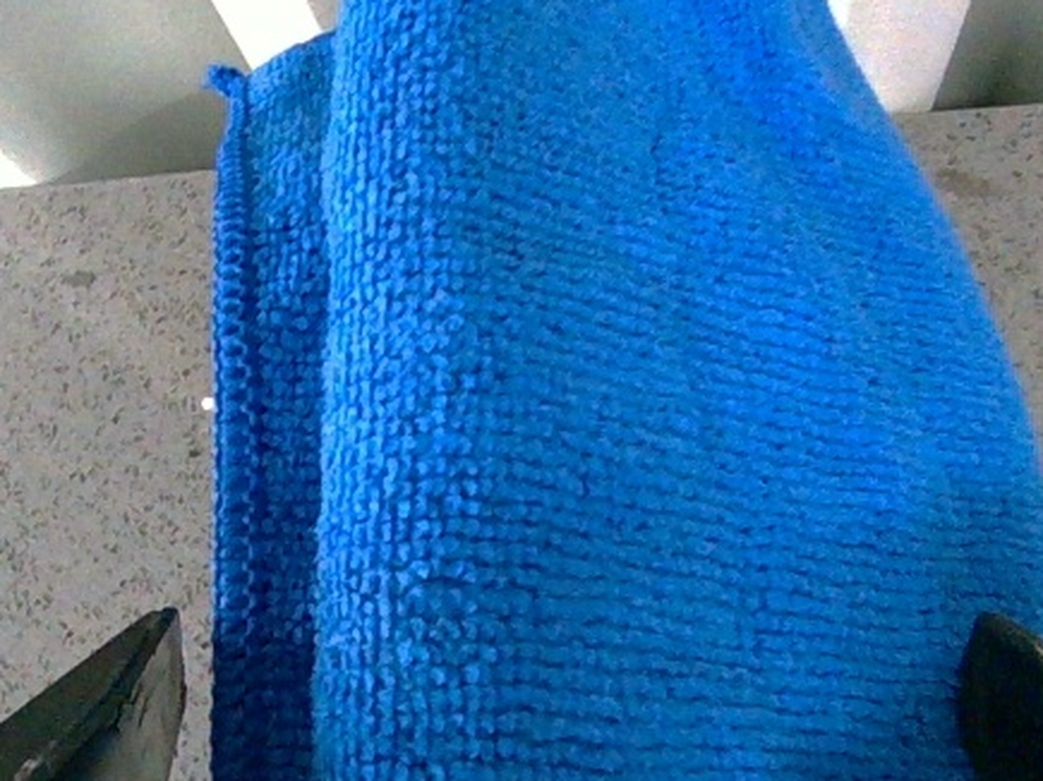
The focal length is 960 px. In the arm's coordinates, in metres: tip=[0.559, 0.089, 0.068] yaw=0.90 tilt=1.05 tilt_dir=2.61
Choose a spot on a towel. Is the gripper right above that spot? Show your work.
Towel: at (631, 485)
Spot straight below the gripper: (557, 652)
Gap right in the image ≈ 0.010 m
Gap up in the image ≈ 0.012 m
Image right, in the arm's axes = (cos(yaw), sin(yaw)) = (cos(0.90), sin(0.90)) = (0.622, 0.783)
Image up, in the arm's axes = (-sin(yaw), cos(yaw)) = (-0.783, 0.622)
Move = gap right × image right + gap up × image up = 0.010 × (0.622, 0.783) + 0.012 × (-0.783, 0.622) = (-0.003, 0.015) m
Goal = tip + move = (0.559, 0.089) + (-0.003, 0.015) = (0.556, 0.104) m
Length of the move = √((-0.003)² + 0.015²) = 0.015 m
Lined up (within 0.02 m)? 0.015 < 0.02, so yes
